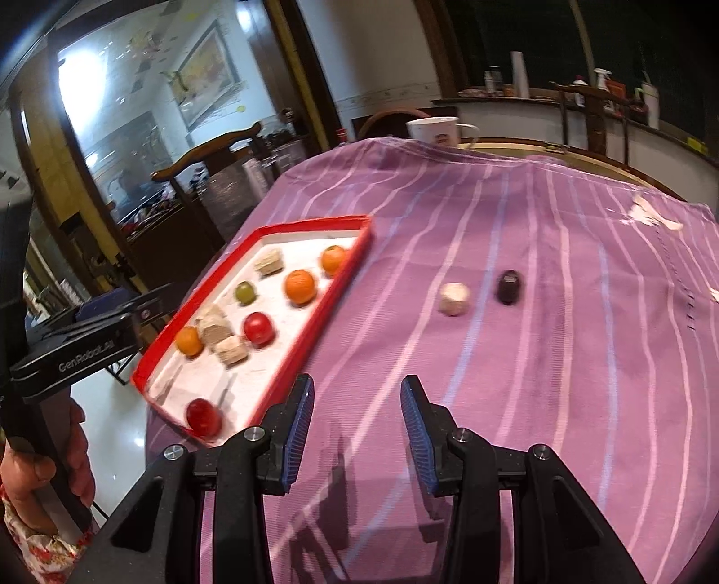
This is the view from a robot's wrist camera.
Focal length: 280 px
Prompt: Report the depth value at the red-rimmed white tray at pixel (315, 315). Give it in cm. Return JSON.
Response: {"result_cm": 22.6}

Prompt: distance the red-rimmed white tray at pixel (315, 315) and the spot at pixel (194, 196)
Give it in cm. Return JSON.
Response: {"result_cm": 73.8}

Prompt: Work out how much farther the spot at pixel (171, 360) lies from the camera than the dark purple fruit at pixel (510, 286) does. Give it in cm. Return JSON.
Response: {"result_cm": 8.1}

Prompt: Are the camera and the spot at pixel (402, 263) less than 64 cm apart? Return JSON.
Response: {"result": true}

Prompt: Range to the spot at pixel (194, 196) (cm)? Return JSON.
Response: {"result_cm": 68.8}

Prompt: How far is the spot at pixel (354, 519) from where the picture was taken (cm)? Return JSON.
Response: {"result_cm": 12.8}

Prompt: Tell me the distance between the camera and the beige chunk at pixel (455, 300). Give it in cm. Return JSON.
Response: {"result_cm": 21.1}

